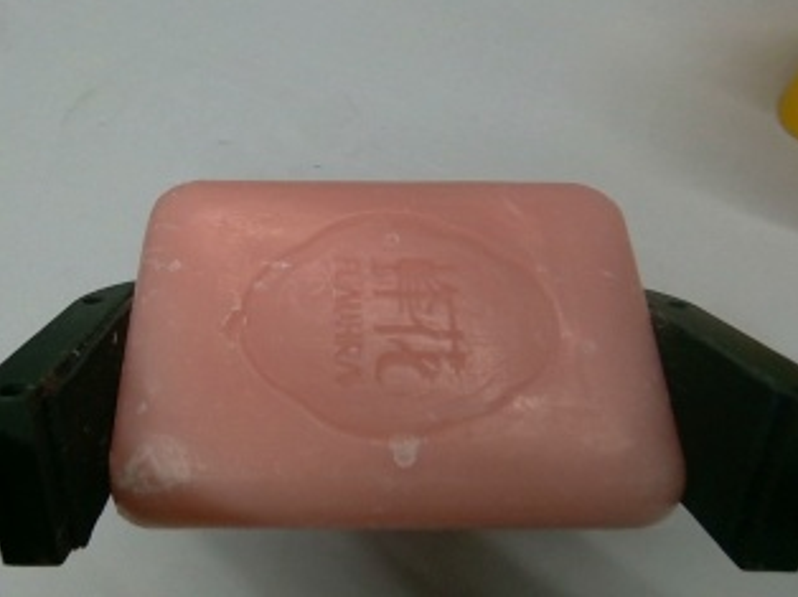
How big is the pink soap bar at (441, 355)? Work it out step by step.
Physical span ≈ 7.6 cm
Edge pixels: (128, 355), (656, 355)
Apparent span = 656 − 128 = 528 px
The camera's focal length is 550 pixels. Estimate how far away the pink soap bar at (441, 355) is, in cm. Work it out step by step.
Distance from the camera = focal length × physical span ÷ apparent span = 550 × 7.6 ÷ 528 = 7.9 cm
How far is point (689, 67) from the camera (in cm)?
17.3
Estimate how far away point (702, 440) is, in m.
0.075
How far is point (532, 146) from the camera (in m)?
0.169
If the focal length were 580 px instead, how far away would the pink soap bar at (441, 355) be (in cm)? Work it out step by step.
Distance from the camera = focal length × physical span ÷ apparent span = 580 × 7.6 ÷ 528 = 8.3 cm
